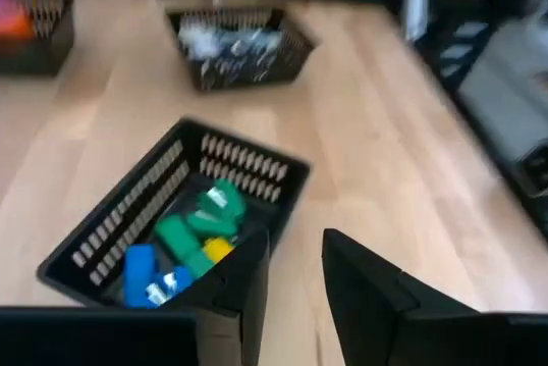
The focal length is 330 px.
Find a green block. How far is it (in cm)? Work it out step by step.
Location: (171, 228)
Endpoints: (163, 219), (191, 254)
Apparent size = sqrt((191 - 163)^2 + (254 - 219)^2) = 45 px
Physical size ≈ 3.4 cm
Depth = focal length * physical size / apparent size = 330 * 3.4 / 45 = 24.9 cm
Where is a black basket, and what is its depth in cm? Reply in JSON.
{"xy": [251, 17], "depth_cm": 42.5}
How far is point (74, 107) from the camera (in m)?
0.340
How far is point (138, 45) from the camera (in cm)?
42.9
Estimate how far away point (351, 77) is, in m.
0.441
